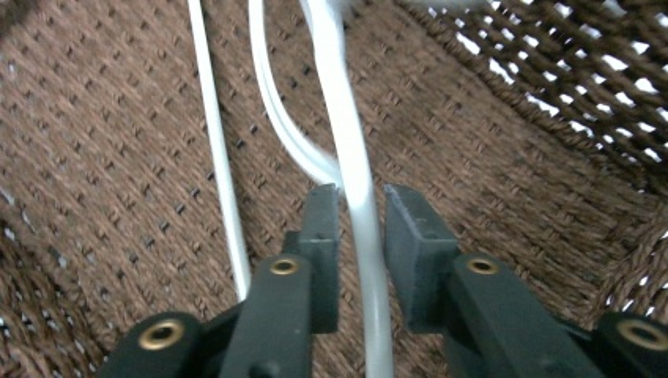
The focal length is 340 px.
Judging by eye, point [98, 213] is 191 mm from the camera.
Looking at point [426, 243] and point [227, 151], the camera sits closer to point [426, 243].
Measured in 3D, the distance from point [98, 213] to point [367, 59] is 175 mm.
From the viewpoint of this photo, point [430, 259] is 74 mm away.
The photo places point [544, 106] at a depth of 171 mm.
